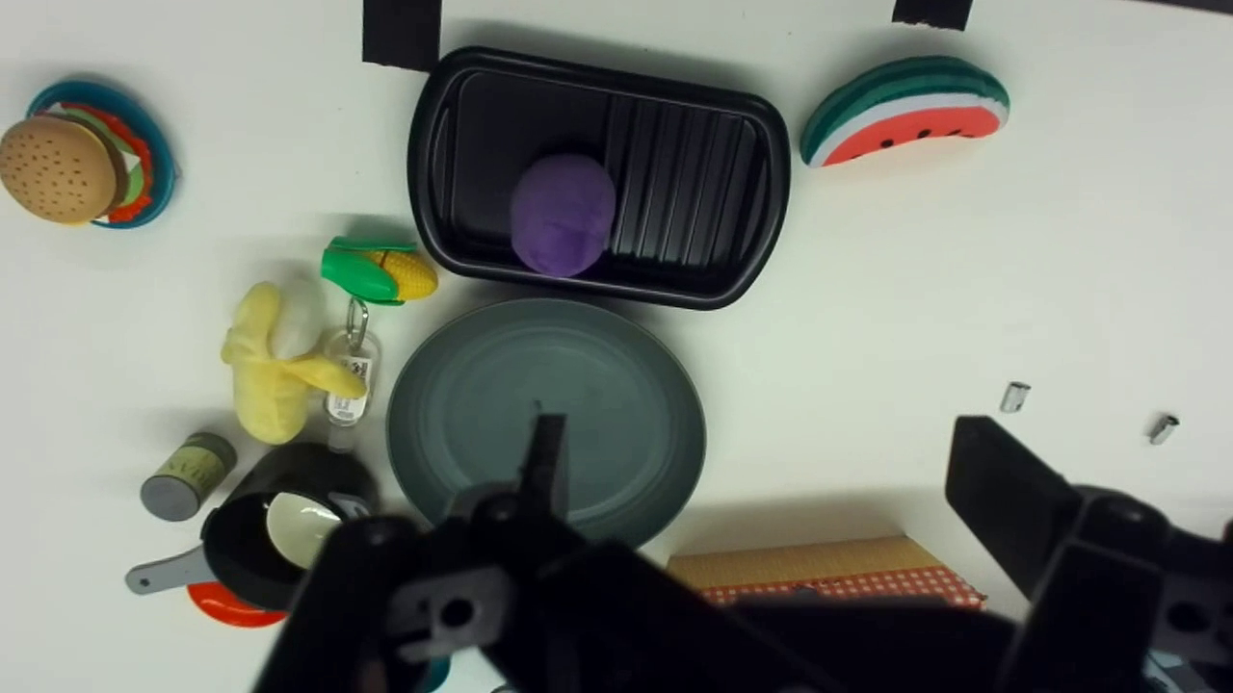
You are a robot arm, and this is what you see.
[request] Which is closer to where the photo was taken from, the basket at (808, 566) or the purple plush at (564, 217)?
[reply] The purple plush.
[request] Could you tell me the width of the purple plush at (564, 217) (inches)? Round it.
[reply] Something like 3 inches.
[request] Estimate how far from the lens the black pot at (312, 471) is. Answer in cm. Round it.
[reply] The camera is 55 centimetres from the black pot at (312, 471).
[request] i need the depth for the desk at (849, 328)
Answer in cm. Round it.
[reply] Roughly 55 centimetres.
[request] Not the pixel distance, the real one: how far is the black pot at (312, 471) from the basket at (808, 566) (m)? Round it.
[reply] Somewhere around 0.41 metres.
